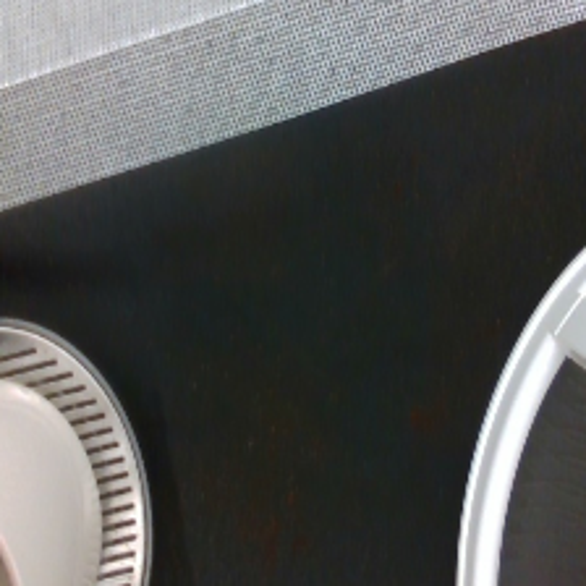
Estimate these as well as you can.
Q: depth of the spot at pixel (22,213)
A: Around 0.347 m.
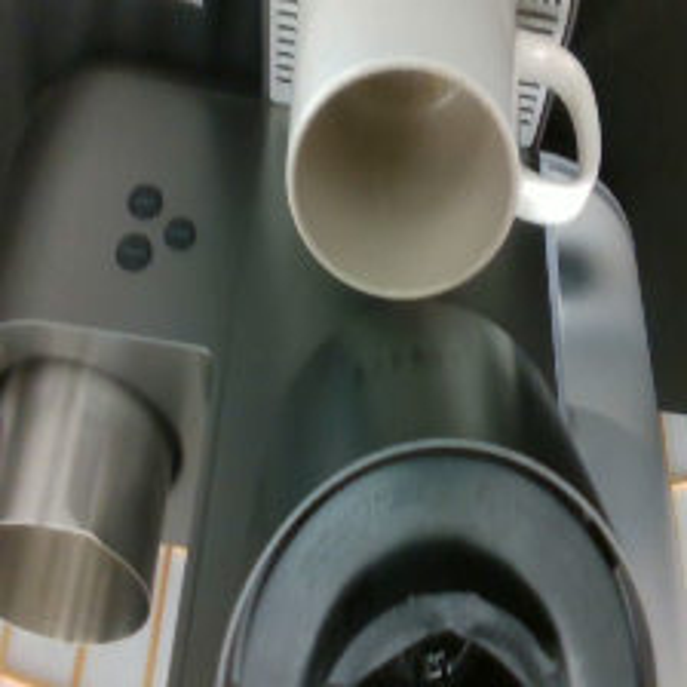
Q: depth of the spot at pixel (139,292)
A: Around 0.345 m.
